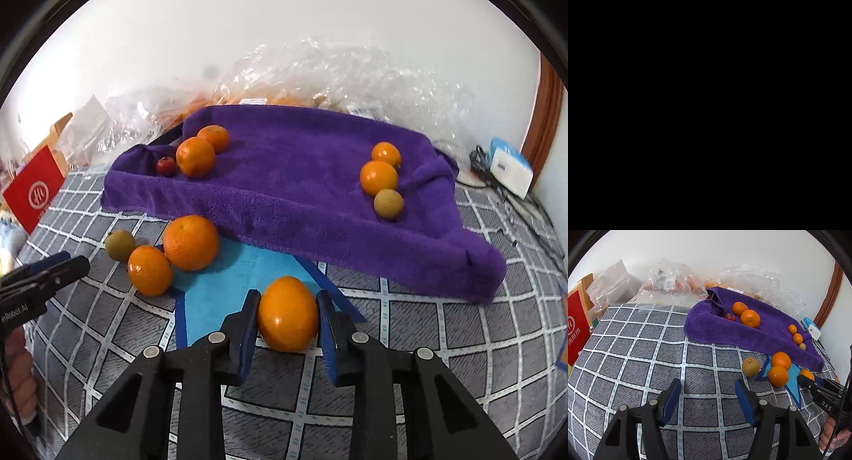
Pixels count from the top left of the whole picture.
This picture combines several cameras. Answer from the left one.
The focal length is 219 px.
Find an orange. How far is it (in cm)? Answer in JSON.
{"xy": [287, 314], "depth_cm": 9.4}
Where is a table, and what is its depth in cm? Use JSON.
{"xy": [408, 318], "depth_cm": 11.5}
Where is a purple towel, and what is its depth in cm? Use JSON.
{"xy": [302, 184], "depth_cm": 19.0}
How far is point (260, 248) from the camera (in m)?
0.152
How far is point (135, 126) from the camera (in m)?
0.268
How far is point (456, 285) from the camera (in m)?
0.114
